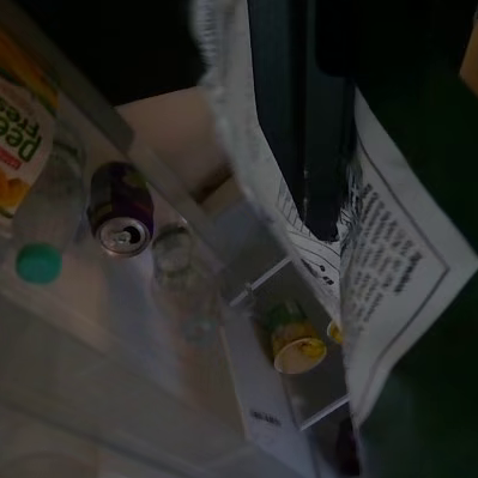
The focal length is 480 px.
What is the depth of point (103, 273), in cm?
45.5
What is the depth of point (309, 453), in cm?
68.5
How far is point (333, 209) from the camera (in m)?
0.082
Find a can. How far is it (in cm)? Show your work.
Position in the image: (120, 211)
Opposite edges: (88, 209), (152, 209)
Size in pixels = 152 - 88 = 64 px
Actual size ~ 6.4 cm
Depth = focal length * actual size / size in pixels = 480 * 6.4 / 64 = 48.0 cm
